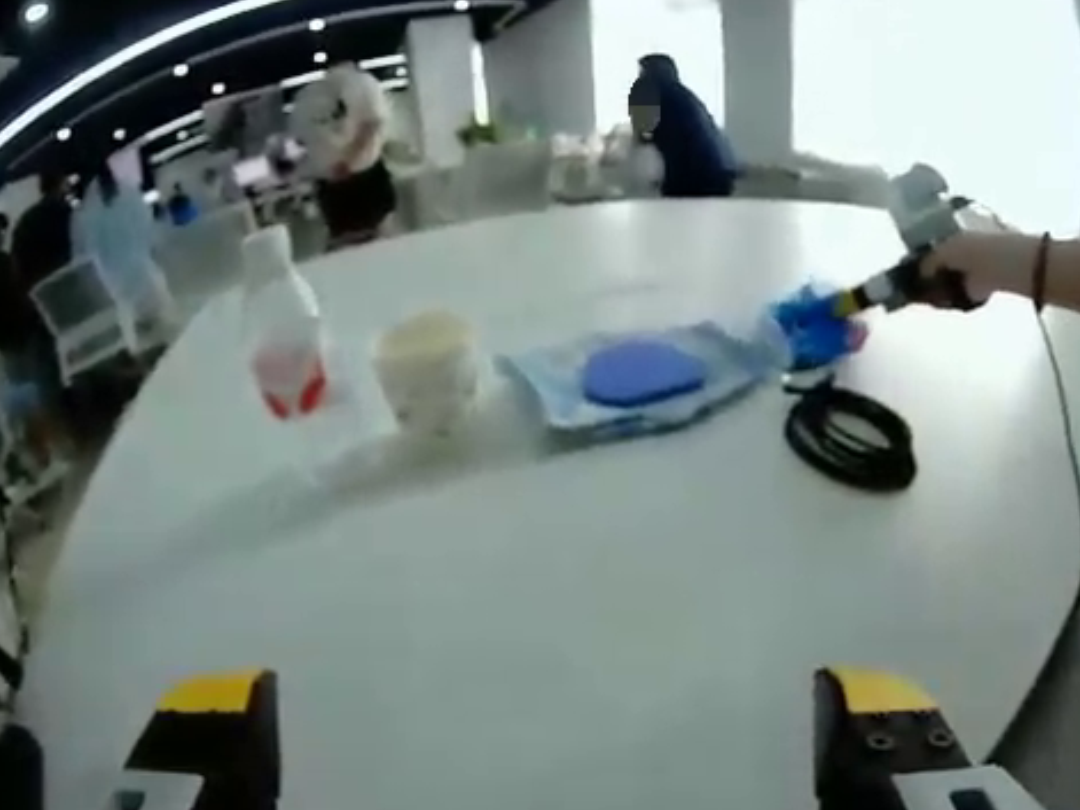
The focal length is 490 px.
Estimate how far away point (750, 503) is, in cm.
27.9
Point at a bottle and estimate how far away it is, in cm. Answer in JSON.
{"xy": [280, 310], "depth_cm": 24.1}
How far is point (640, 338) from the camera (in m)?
0.422
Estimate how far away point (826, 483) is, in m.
0.286
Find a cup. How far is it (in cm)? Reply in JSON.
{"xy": [423, 356], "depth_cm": 28.2}
